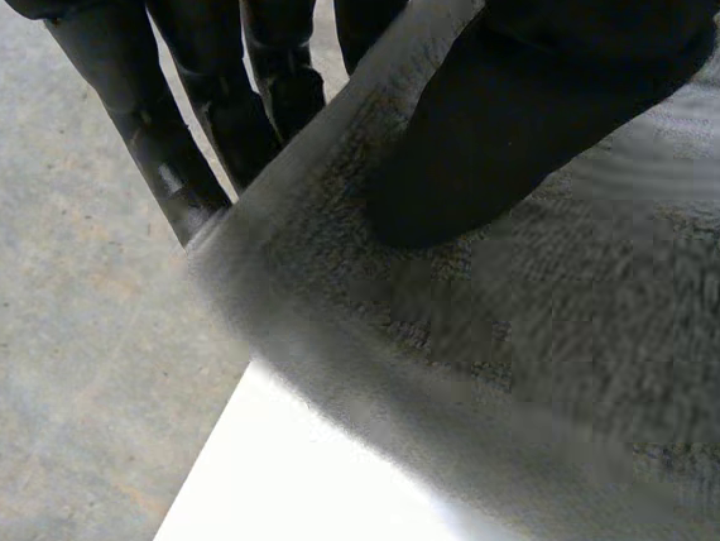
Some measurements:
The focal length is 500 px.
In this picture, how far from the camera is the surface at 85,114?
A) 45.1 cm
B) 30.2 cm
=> A
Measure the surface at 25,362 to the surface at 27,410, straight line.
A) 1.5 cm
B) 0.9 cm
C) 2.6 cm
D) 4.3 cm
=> D
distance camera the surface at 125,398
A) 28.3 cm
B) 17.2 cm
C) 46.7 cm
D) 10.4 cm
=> C
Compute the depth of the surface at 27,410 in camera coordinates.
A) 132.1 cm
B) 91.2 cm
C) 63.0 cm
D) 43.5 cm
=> D
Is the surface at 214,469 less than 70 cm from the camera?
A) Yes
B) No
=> A
